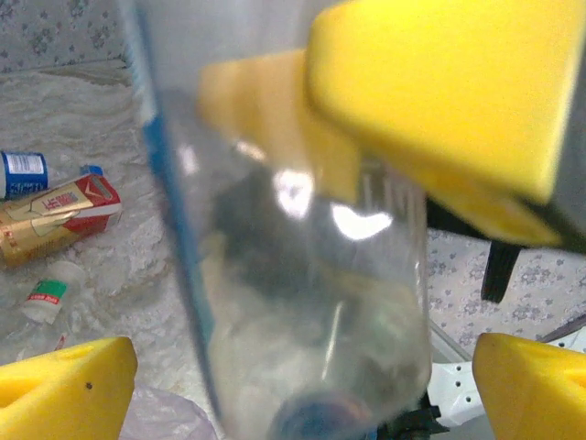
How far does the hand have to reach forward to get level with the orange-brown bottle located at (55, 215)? 0.288 m
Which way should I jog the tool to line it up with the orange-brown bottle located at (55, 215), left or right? left
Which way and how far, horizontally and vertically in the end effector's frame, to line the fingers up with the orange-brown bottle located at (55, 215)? left by 0.275 m / down by 0.095 m
